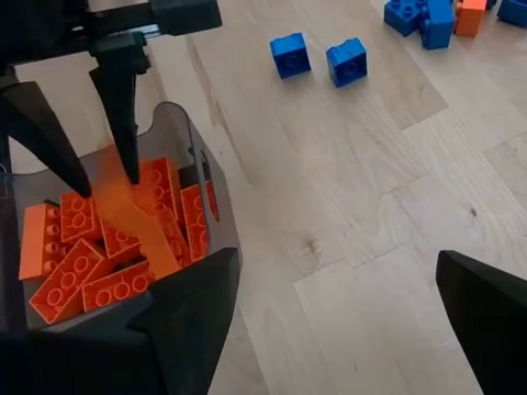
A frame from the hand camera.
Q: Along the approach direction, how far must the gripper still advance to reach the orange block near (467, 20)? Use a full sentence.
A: Depth-wise, along the approach, the orange block near (467, 20) lies in front of the fingers by 0.261 m.
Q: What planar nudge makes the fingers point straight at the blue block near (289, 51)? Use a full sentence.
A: The planar move that aligns the end effector with the blue block near (289, 51) is 0.030 m to the left and 0.069 m up.
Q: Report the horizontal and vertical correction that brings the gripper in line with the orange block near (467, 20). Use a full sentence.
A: To center the orange block near (467, 20) on the tool axis, the gripper moves 0.130 m to the right and 0.096 m up.
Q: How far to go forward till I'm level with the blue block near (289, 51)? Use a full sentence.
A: The forward distance from the fingertips along the gripper's axis to the blue block near (289, 51) is 0.256 m.
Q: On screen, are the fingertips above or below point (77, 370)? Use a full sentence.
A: In the shot, the fingertips are above point (77, 370).
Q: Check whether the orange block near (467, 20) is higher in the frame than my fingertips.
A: Yes.
